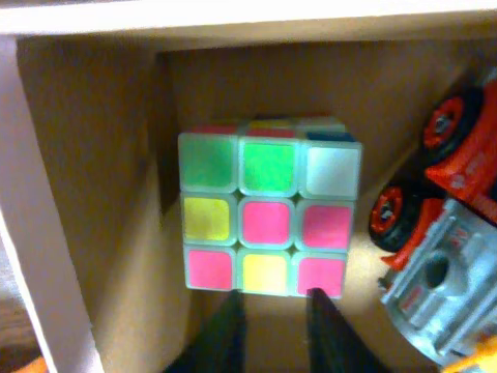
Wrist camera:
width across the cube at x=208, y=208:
1.8 centimeters
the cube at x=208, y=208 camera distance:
10.9 centimeters
